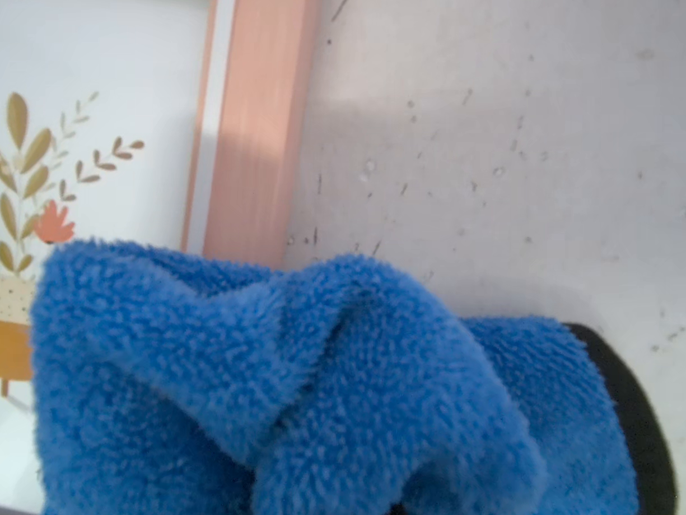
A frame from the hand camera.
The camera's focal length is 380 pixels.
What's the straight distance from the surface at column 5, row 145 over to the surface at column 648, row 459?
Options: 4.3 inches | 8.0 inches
8.0 inches
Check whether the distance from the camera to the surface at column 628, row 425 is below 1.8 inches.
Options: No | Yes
No
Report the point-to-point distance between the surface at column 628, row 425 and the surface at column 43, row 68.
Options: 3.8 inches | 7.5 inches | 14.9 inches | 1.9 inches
7.5 inches
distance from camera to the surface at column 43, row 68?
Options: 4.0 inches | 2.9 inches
4.0 inches
